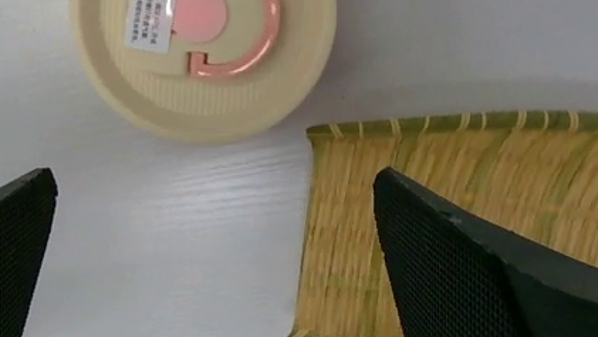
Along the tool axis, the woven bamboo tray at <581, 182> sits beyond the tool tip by 7.4 cm.
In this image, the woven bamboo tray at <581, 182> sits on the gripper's right.
